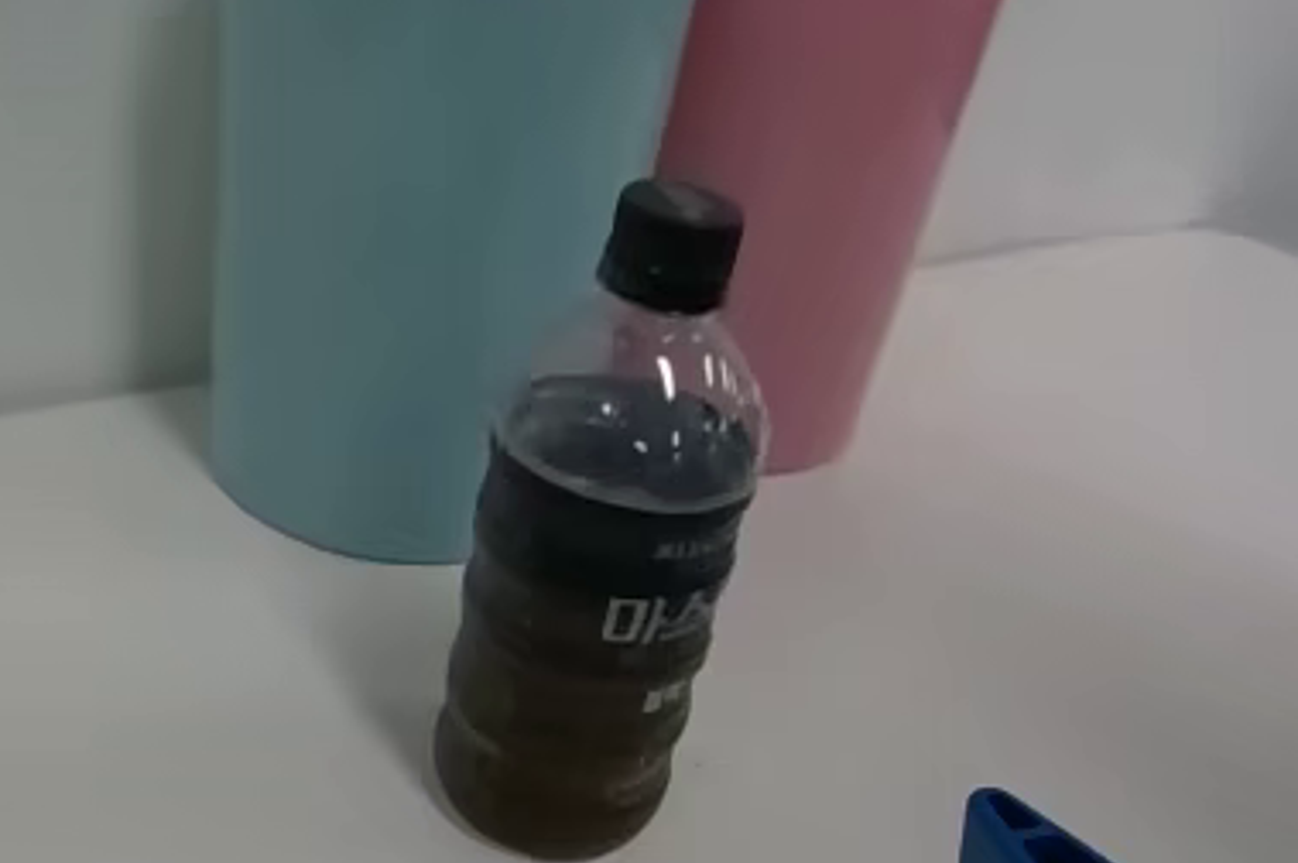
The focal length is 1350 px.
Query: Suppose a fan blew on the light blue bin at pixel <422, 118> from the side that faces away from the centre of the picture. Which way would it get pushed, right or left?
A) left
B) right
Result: B)
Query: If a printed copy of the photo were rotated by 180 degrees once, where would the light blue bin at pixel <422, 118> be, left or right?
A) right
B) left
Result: A)
